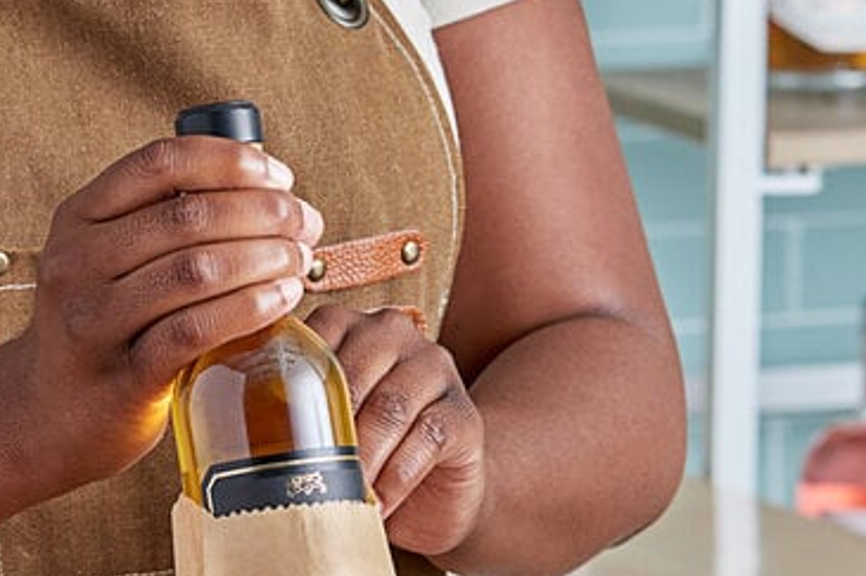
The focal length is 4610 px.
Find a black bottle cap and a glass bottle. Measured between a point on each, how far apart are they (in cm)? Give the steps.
Black bottle cap: at (221, 122), depth ≈ 175.9 cm
Glass bottle: at (262, 397), depth ≈ 177.2 cm
Difference in the image plane ≈ 10.5 cm
Depth difference = 177.2 - 175.9 = 1.3 cm
Distance = sqrt(difference in the image plane^2 + depth difference^2) = sqrt(10.5^2 + 1.3^2) = 10.6 cm
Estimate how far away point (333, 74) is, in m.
2.272
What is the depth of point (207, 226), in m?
1.777
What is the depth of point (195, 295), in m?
1.785
